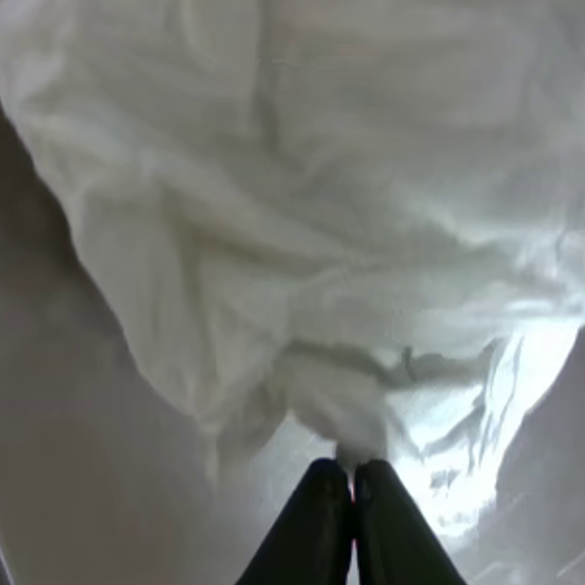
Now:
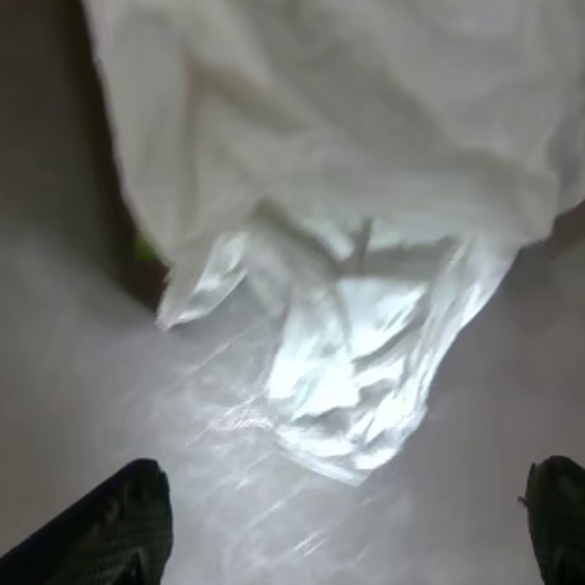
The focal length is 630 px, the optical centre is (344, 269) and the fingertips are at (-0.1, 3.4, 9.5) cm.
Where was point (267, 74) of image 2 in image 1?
[258, 220]
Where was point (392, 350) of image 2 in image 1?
[456, 440]
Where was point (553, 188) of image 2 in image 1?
out of view
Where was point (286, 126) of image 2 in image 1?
[292, 265]
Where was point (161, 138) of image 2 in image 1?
[165, 309]
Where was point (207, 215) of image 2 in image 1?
[225, 384]
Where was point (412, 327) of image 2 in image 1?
[471, 419]
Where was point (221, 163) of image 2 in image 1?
[231, 322]
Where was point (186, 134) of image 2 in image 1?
[190, 296]
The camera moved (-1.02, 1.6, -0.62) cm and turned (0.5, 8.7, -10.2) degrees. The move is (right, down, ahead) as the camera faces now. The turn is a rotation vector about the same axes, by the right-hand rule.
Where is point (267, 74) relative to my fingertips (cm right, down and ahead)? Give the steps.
Match in image 1: (258, 220)
Lens distortion: small
Corrected for the turn = (258, 220) rotated by (-0.5, -8.7, 10.2) degrees = (168, 200)
Shift in y = 200 - 74 = 126 px
Pixels from centre = 200 - 269 = -69 px
Depth = (focal length × move down - pixels from centre × move ahead) / shift = (630 × 1.6 - (-69) × (-0.62)) / 126 = (1008 - 42.78) / 126 = 965.22 / 126 = 7.7 cm
Right of the camera = (x - centre x) × depth / focal length = (267 - 344) × 7.7 / 630 = -0.9 cm
Down from the camera = (y - centre y) × depth / focal length = (74 - 269) × 7.7 / 630 = -2.4 cm
From the fingertips = (right, down, depth) - fingertips = (-0.9, -2.4, 7.7) - (-0.1, 3.4, 9.5) = (-0.8, -5.8, -1.8) cm
Would closing now pinch that exact spot? no
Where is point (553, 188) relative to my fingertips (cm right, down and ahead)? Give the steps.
Match in image 1: out of view, so can't triangulate
Depth by eye ≈ 9.1 cm
Right of the camera = (x - centre x) × depth / focal length = (553 - 344) × 9.1 / 630 = 3.0 cm
Down from the camera = (y - centre y) × depth / focal length = (188 - 269) × 9.1 / 630 = -1.2 cm
From the fingertips = (right, down, depth) - fingertips = (3.0, -1.2, 9.1) - (-0.1, 3.4, 9.5) = (3.1, -4.6, -0.4) cm
Would closing now pinch that exact spot? no
